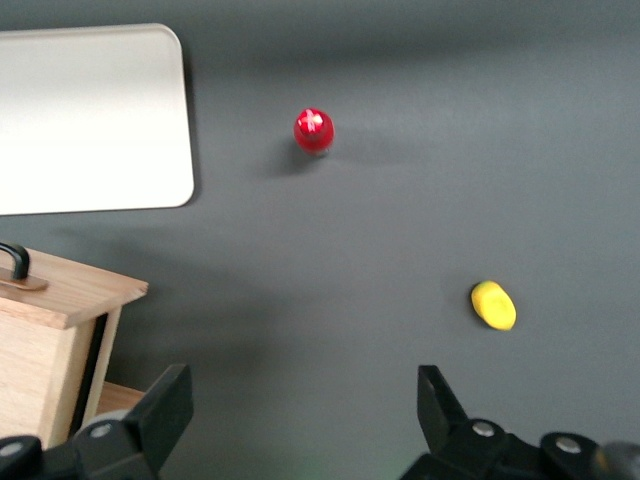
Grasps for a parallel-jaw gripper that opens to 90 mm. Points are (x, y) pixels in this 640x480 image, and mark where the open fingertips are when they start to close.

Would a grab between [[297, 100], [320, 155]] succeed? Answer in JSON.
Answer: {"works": true}

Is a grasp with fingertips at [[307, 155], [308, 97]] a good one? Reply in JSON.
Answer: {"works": true}

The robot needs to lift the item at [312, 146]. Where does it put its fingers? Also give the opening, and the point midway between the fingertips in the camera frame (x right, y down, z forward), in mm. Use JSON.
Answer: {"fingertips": [[311, 94], [316, 159]], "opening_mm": 75, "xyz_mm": [-13, -134, 454]}

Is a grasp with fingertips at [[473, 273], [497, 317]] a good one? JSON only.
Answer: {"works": false, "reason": "finger_hits_object"}

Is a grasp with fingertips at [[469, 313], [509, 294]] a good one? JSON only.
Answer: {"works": true}

